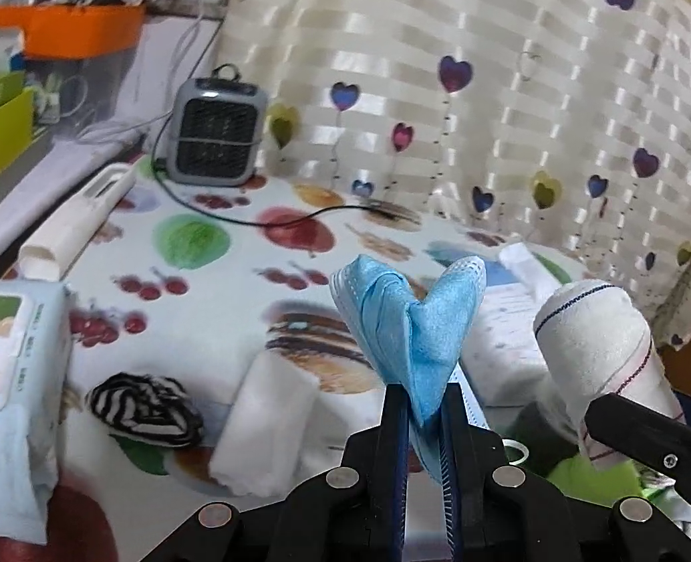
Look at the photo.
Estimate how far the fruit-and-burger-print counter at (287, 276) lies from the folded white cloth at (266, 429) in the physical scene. 0.185 meters
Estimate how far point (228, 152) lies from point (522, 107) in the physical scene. 0.483 meters
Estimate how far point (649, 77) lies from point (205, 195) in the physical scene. 0.749 meters
